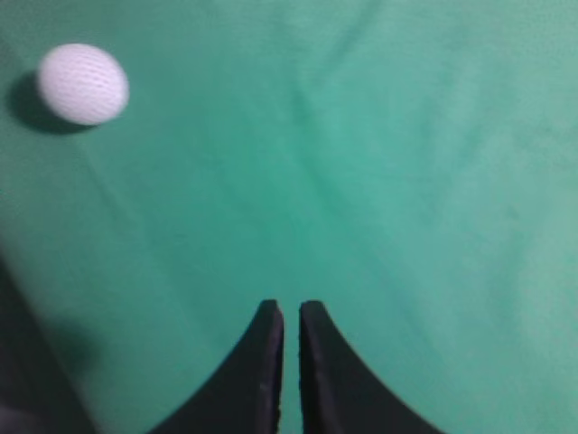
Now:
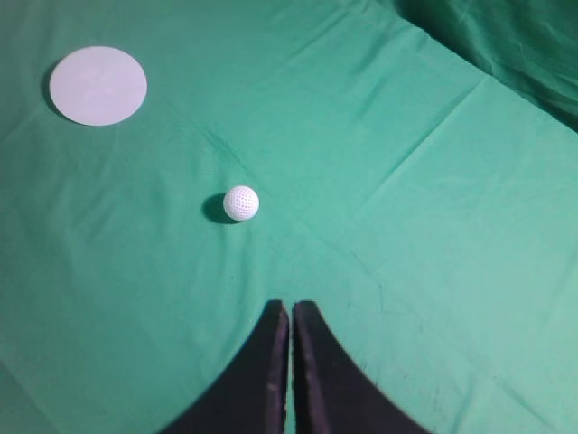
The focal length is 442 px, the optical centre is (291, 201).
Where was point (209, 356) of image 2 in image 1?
[317, 64]
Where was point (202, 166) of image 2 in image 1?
out of view
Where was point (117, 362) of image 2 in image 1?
[166, 42]
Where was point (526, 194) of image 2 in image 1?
out of view
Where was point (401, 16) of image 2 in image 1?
out of view
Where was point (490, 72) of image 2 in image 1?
out of view
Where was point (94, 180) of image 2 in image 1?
out of view
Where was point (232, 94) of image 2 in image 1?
out of view
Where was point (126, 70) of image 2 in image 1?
out of view
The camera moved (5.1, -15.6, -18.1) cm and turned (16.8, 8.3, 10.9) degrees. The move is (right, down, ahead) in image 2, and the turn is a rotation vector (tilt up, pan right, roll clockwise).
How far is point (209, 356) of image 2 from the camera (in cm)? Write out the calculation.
Match in image 1: (317, 64)
Lens distortion: small
Without the rotation = (317, 64) rotated by (-16.8, -8.3, -10.9) degrees = (240, 201)
Shift in y = 201 - 356 = -155 px
Pixels from centre = 201 - 201 = 0 px
Depth = (focal length · move down - pixels from centre · move ahead) / shift = (442 · (-15.6) - 0 · (-18.1)) / (-155) = (-6895.2 - 0) / (-155) = -6895.2 / (-155) = 44.5 cm
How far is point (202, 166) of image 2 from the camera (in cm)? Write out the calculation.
Match in image 1: out of view, so can't triangulate
Estimated depth ≈ 56.0 cm
